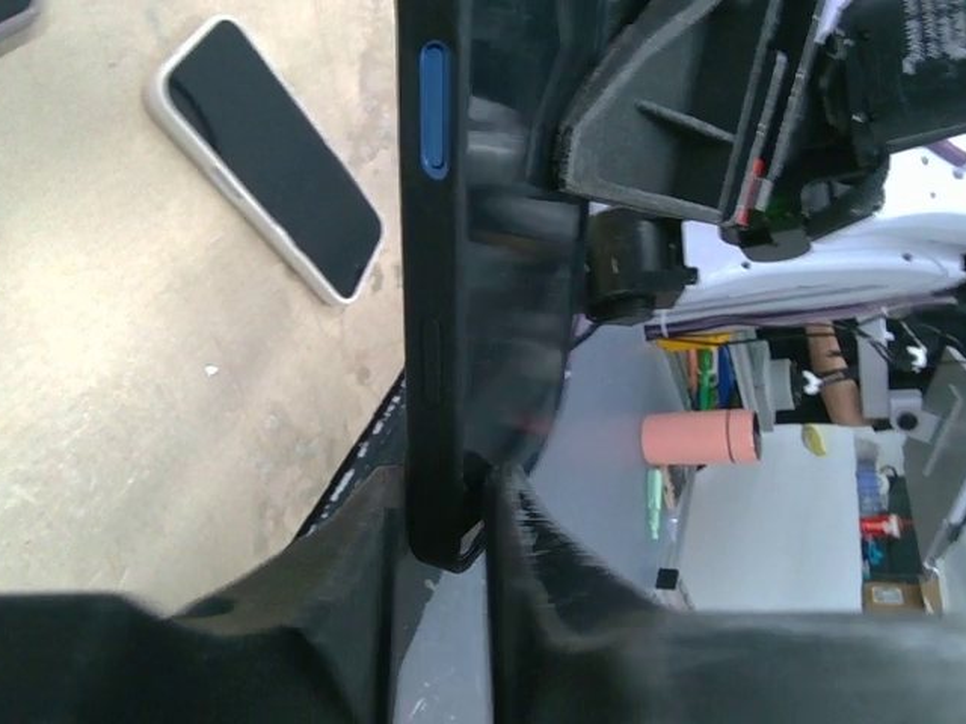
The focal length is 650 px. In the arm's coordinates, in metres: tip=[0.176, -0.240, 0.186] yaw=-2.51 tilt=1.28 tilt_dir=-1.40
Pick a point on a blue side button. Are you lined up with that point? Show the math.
Blue side button: at (433, 64)
Going straight down, the gripper lands at: (66, 485)
Error right in the picture ≈ -0.054 m (as if seen from straight overhead; perspective puts the point's pixel right of the landing spot)
Error up in the picture ≈ 0.058 m
Picture right, in the arm's axes = (cos(yaw), sin(yaw)) = (cos(-2.51), sin(-2.51)) = (-0.807, -0.590)
Picture up, in the arm's axes = (-sin(yaw), cos(yaw)) = (0.590, -0.807)
Move = error right × picture right + error up × picture up = -0.054 × (-0.807, -0.590) + 0.058 × (0.590, -0.807) = (0.078, -0.015) m
Target = tip + move = (0.176, -0.240) + (0.078, -0.015) = (0.254, -0.255) m
Distance to move = √(0.078² + (-0.015)²) = 0.079 m
Lined up (within 0.02 m)? 0.079 ≥ 0.02, so no
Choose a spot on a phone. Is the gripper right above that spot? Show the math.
Phone: at (224, 106)
Going straight down, the gripper lands at: (66, 485)
Error right in the picture ≈ 0.043 m
Error up in the picture ≈ 0.181 m
Picture right, in the arm's axes = (cos(yaw), sin(yaw)) = (cos(-2.51), sin(-2.51)) = (-0.807, -0.590)
Picture up, in the arm's axes = (-sin(yaw), cos(yaw)) = (0.590, -0.807)
Move = error right × picture right + error up × picture up = 0.043 × (-0.807, -0.590) + 0.181 × (0.590, -0.807) = (0.072, -0.171) m
Target = tip + move = (0.176, -0.240) + (0.072, -0.171) = (0.248, -0.411) m
Distance to move = √(0.072² + (-0.171)²) = 0.186 m
Lined up (within 0.02 m)? 0.186 ≥ 0.02, so no
